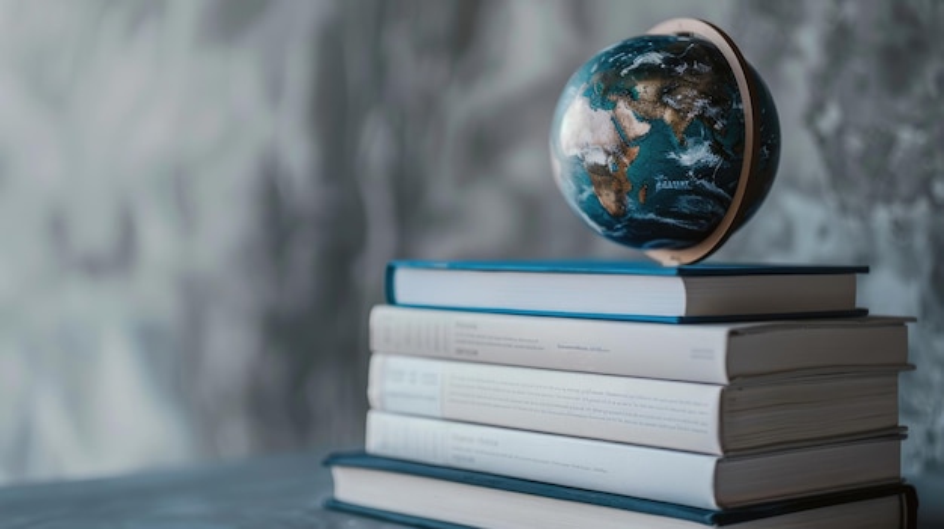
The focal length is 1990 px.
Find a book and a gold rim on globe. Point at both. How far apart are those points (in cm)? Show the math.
Book: pixel (644, 345), depth ≈ 89.1 cm
Gold rim on globe: pixel (750, 136), depth ≈ 92.4 cm
Difference in the image plane ≈ 10.9 cm
Depth difference = 92.4 - 89.1 = 3.3 cm
Straight-line distance = √(difference in the image plane² + depth difference²) = √(10.9² + 3.3²) = 11.4 cm
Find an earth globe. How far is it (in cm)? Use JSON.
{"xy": [665, 142], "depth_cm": 91.3}
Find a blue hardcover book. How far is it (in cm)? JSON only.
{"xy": [626, 288], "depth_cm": 91.3}
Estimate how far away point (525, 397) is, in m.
0.944
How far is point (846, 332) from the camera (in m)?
0.926
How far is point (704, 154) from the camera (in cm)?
91.4
